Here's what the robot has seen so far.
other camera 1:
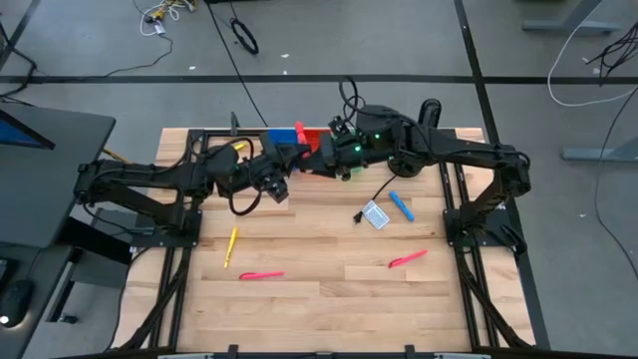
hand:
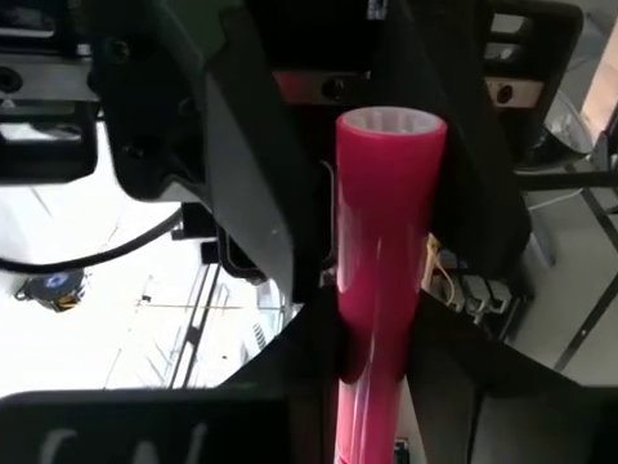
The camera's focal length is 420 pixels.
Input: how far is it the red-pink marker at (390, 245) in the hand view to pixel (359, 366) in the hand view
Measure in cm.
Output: about 2.9 centimeters
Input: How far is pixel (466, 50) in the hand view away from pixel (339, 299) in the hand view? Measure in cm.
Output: about 5.5 centimeters
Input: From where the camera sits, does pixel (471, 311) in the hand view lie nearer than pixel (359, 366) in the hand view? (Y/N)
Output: N
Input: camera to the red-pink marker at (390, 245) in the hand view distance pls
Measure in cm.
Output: about 7.3 centimeters
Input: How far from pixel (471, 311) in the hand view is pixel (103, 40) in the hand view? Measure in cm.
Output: about 317.0 centimeters
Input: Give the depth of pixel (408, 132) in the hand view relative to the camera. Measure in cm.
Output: about 7.0 centimeters
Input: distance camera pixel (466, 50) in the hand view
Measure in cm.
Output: about 7.9 centimeters
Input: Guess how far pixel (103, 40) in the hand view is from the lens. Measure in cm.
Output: about 8.9 centimeters
